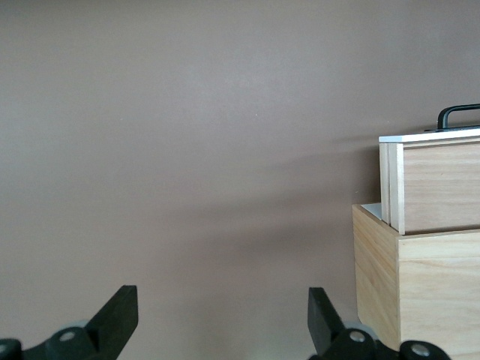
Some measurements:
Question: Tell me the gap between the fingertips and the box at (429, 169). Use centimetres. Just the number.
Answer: 42.0

